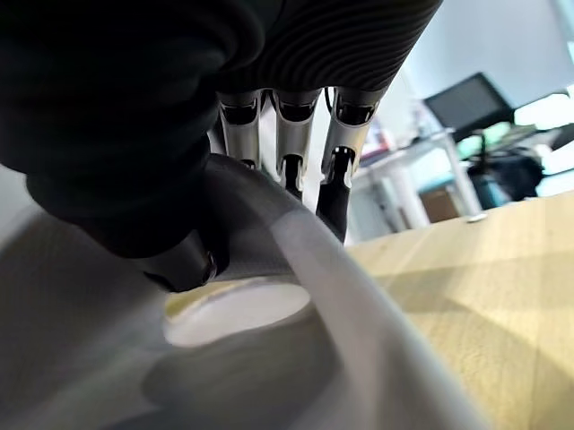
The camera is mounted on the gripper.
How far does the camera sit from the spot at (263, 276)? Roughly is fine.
About 106 mm from the camera.

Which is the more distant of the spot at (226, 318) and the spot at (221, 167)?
The spot at (226, 318) is the farther one.

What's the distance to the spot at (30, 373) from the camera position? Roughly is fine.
Estimated at 94 mm.

